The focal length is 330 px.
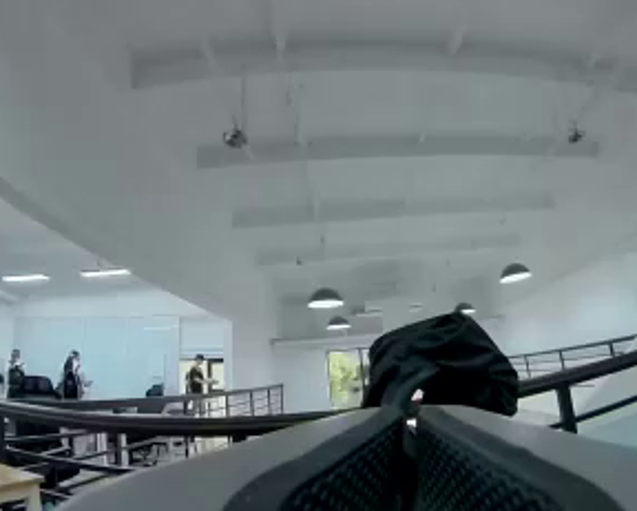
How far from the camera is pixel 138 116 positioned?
3.044 m

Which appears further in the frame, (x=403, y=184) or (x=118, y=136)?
(x=403, y=184)

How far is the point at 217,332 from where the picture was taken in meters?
5.983

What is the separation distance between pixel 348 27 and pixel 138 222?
8.466 ft

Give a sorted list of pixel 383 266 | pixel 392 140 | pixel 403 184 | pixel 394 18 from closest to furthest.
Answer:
pixel 394 18, pixel 392 140, pixel 403 184, pixel 383 266

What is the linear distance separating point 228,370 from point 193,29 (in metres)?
4.975

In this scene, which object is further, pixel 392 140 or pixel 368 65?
pixel 392 140

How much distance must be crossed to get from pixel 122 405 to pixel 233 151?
2.919m

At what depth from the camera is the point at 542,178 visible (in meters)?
4.316

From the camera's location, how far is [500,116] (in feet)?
10.827

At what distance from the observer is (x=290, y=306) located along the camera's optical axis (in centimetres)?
790.6

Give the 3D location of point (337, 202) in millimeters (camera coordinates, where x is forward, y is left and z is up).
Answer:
(5160, -276, 824)

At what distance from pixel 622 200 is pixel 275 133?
16.217 feet

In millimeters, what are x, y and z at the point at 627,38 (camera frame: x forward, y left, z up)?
(1908, -2766, 2096)

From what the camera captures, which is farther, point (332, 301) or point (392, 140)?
point (332, 301)

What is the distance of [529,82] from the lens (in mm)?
2745

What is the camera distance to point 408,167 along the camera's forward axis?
424.0 centimetres

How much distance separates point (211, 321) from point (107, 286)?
2.125m

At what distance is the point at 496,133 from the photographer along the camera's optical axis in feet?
11.852

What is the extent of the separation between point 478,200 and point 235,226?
389.6 cm

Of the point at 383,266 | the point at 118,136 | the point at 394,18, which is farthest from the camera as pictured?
the point at 383,266

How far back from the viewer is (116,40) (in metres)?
2.343

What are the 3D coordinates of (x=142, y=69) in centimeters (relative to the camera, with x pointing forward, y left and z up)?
(267.1, 161.0, 158.2)
